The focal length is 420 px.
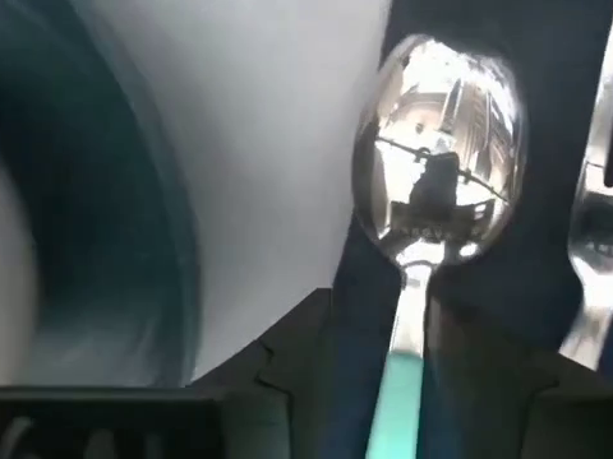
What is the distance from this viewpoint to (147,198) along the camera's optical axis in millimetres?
122

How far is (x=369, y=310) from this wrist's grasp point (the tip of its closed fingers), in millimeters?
6

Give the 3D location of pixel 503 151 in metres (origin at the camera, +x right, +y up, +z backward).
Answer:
(0.043, 0.017, -0.087)

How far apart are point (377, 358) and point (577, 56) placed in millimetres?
88

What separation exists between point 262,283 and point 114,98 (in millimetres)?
65

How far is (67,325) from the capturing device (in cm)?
14.4

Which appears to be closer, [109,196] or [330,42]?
[330,42]

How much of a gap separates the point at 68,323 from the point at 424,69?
135 millimetres

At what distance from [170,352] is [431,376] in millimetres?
81

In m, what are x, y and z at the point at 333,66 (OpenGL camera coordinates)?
(0.007, 0.041, -0.103)

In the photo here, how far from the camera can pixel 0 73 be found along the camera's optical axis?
12.3 centimetres

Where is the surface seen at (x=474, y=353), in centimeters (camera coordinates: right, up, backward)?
(3.1, -2.3, -7.4)

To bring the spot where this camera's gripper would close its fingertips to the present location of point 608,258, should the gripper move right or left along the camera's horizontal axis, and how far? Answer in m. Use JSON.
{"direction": "right", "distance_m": 0.050}

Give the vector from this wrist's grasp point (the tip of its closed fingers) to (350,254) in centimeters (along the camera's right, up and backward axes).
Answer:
(-0.8, 1.2, -0.3)

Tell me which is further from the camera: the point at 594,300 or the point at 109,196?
the point at 109,196

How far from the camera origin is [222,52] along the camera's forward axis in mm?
110

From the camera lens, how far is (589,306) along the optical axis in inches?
3.65

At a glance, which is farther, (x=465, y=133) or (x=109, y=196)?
(x=109, y=196)

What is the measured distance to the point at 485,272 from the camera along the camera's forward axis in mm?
101

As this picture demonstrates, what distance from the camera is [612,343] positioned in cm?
9.6

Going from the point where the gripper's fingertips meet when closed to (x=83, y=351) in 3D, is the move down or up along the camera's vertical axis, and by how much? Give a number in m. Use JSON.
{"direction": "down", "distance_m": 0.022}

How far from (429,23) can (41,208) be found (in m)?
0.122

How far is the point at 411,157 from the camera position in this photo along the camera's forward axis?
0.091m

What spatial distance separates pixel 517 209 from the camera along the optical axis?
95 millimetres

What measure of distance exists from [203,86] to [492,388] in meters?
0.099
